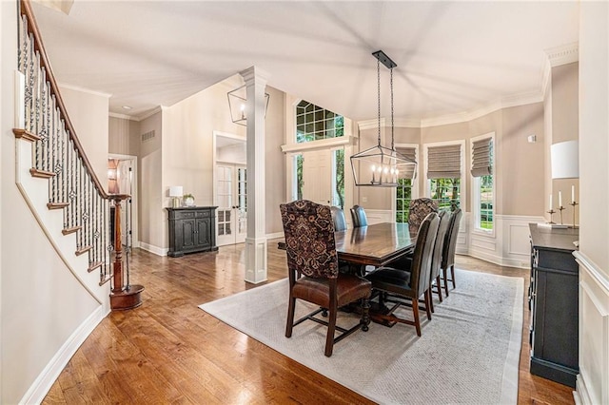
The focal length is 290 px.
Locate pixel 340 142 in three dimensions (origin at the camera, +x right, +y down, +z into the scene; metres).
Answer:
(0.84, -1.42, 6.79)

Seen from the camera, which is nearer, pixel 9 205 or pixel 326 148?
pixel 9 205

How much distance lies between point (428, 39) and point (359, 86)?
4.98ft

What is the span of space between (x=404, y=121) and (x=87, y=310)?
6151mm

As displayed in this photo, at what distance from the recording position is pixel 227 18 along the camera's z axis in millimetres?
2676

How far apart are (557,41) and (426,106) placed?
7.60ft

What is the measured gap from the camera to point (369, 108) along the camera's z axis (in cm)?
561

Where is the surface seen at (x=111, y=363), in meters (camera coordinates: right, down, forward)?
(-1.40, 1.17, 2.10)

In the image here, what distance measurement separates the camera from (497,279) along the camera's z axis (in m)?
4.10

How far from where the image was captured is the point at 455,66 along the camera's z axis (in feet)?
12.1

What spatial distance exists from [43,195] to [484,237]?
6.15 meters

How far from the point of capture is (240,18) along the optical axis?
2.67m

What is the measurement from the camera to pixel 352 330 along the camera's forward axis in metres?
2.44

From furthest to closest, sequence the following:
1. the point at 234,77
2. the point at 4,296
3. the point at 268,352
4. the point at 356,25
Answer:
the point at 234,77, the point at 356,25, the point at 268,352, the point at 4,296

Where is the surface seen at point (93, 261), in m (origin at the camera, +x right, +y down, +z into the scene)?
(-2.07, 0.58, 2.83)

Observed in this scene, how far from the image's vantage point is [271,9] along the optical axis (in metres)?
2.52

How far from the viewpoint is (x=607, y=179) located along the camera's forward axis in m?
1.28

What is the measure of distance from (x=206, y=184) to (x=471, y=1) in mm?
5569

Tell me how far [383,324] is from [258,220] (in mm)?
2054

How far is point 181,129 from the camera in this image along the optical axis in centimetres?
598

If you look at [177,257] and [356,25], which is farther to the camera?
[177,257]

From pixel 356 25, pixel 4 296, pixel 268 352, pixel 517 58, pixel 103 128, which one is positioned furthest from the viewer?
pixel 103 128

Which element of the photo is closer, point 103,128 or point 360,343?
point 360,343
